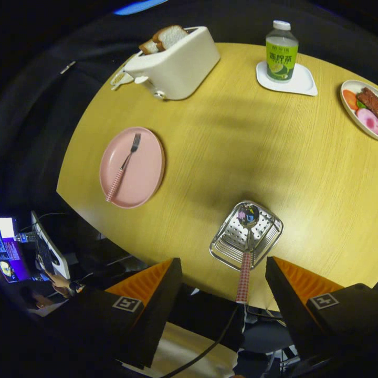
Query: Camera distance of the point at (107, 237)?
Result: roughly 17.6 inches
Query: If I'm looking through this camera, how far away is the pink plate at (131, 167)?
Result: roughly 16.1 inches
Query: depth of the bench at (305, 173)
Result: roughly 10.2 inches
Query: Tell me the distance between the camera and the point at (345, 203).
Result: roughly 8.6 inches
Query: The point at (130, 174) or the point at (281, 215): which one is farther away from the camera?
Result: the point at (130, 174)
